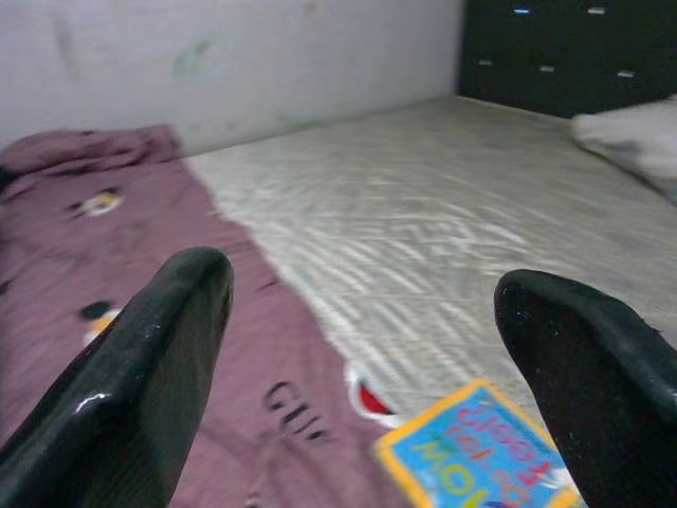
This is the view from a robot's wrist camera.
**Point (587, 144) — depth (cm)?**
122 cm

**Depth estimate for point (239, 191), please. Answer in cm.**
110 cm

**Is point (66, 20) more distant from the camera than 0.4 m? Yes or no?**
yes

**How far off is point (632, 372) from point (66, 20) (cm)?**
137 cm

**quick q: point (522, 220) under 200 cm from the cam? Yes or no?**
yes

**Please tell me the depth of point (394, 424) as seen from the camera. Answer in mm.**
492 mm

